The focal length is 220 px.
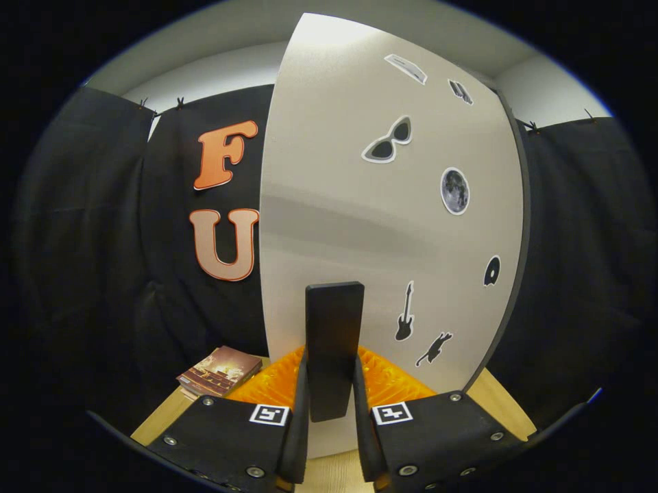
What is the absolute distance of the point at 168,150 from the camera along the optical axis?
0.71 m

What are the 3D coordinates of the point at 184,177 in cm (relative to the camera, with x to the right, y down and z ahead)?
(-56.7, -32.1, 71.3)

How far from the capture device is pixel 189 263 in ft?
2.46

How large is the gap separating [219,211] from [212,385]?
0.64 meters

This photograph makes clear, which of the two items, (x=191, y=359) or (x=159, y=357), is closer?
(x=159, y=357)

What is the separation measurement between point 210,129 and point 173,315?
35.91 inches

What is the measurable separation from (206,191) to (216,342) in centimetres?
70.7

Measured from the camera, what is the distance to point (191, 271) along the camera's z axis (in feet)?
2.47

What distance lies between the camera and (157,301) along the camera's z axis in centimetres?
73.5

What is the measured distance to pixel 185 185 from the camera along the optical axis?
2.348 feet

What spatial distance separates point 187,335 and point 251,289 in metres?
0.46

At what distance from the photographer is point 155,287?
2.406 feet

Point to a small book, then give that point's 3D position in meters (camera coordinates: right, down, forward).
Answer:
[220,370], at (-0.316, 0.404, 0.496)

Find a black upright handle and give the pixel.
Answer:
(334, 329)

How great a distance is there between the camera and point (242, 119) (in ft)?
2.30

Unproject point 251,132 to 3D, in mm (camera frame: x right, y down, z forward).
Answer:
(-287, -486, 694)

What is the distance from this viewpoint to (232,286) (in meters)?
0.75
